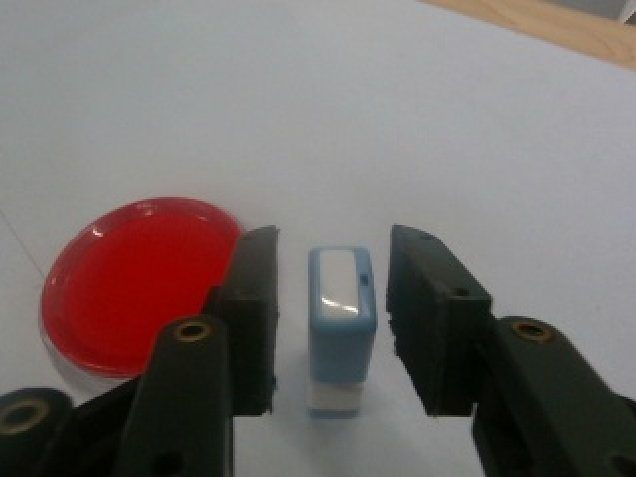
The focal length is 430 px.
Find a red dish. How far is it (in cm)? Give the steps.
Position in the image: (136, 269)
Endpoints: (61, 353), (206, 203)
Size in the image = sqrt((206 - 61)**2 + (353 - 203)**2) = 209 px
Real size ~ 7.4 cm
Distance from the camera = focal length * real size / size in the image = 430 * 7.4 / 209 = 15.2 cm
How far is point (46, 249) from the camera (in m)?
0.19
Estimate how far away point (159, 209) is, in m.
0.18
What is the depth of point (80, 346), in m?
0.14
